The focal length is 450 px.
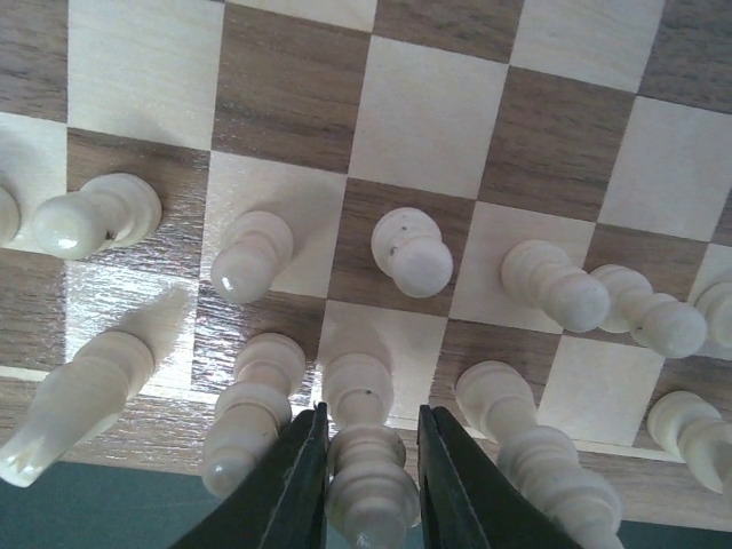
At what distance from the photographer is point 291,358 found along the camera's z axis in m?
0.104

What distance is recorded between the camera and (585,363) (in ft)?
0.387

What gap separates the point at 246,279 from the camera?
0.260 ft

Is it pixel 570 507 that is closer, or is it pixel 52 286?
pixel 570 507

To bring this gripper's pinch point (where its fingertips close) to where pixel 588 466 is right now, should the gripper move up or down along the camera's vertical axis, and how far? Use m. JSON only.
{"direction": "down", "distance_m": 0.021}

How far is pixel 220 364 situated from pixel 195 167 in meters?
0.048

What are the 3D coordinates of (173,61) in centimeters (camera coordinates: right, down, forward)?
(-3.9, -4.5, 9.3)

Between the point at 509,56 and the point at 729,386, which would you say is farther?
the point at 729,386

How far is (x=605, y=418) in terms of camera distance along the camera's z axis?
0.123m

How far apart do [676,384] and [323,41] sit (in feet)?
0.415

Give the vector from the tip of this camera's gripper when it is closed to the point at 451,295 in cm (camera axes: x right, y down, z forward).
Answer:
(1.9, -2.8, 1.5)

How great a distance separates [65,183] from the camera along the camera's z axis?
3.87 inches

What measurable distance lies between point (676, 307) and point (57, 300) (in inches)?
5.36

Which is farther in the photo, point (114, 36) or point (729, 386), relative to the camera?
point (729, 386)

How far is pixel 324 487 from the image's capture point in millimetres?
82

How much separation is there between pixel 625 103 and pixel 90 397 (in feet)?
0.425

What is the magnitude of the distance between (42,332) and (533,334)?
0.399ft

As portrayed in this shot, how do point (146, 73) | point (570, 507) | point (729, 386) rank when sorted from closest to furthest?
point (570, 507)
point (146, 73)
point (729, 386)

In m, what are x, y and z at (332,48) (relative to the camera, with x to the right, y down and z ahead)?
(-0.006, -0.048, 0.094)

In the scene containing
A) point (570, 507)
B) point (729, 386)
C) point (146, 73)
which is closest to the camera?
point (570, 507)

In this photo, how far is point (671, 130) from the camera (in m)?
0.103

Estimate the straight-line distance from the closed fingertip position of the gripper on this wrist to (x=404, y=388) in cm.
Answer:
2.3

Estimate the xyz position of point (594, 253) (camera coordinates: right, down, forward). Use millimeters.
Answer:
(57, -6, 110)

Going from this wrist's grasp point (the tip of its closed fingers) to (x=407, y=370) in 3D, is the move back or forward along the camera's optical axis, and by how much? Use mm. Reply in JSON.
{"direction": "forward", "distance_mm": 20}

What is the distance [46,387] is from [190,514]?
0.090 metres

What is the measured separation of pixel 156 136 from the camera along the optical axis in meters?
0.097

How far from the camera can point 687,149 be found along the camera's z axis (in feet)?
0.341
